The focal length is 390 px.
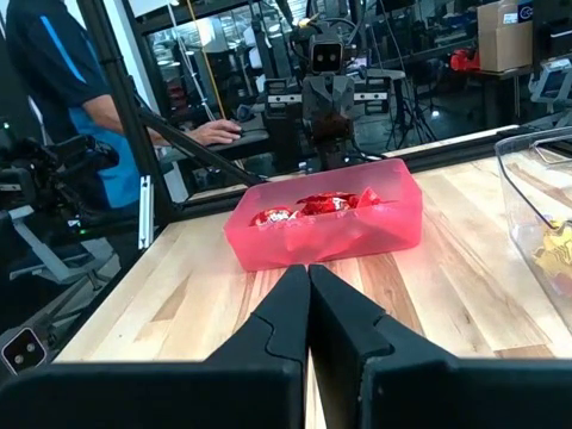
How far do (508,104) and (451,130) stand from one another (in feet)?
1.716

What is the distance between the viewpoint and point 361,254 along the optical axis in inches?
19.37

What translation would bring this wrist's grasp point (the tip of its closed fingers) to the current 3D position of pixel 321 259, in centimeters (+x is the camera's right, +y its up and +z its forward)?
(3.8, -3.9, 39.1)

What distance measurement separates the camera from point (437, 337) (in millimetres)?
336

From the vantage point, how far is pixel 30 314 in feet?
7.425

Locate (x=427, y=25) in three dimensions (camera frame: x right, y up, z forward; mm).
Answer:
(1204, 1614, 3314)

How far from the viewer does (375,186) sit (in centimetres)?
62.6

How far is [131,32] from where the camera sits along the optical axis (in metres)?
3.534

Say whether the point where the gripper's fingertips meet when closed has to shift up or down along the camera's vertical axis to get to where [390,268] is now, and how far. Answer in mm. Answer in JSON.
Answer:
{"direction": "down", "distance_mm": 45}

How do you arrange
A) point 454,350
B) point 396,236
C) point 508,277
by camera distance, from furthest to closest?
1. point 396,236
2. point 508,277
3. point 454,350

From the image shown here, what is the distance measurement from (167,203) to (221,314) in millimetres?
411

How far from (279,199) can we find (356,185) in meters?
0.129

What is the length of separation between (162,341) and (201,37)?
3.552 m

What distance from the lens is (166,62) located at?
3.625 metres

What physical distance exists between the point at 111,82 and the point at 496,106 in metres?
2.617

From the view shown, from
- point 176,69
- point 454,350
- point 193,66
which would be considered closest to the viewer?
point 454,350

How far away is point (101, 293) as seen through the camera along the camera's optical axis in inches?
22.28

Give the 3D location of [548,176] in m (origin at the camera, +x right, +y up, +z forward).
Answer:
(0.387, 0.055, 0.577)

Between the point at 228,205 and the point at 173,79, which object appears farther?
the point at 173,79

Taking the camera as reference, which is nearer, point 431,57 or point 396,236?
point 396,236

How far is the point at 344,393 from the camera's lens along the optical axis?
0.229ft

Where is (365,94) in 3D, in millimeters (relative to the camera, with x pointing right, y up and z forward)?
(118, 179, 579)

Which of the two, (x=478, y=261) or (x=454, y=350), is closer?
(x=454, y=350)

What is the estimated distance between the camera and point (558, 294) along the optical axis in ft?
1.145

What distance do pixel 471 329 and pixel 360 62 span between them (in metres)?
0.426

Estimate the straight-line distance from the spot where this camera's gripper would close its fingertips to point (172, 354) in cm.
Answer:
33.8

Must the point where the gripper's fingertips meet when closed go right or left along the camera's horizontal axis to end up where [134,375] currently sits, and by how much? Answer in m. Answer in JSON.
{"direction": "left", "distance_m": 0.021}
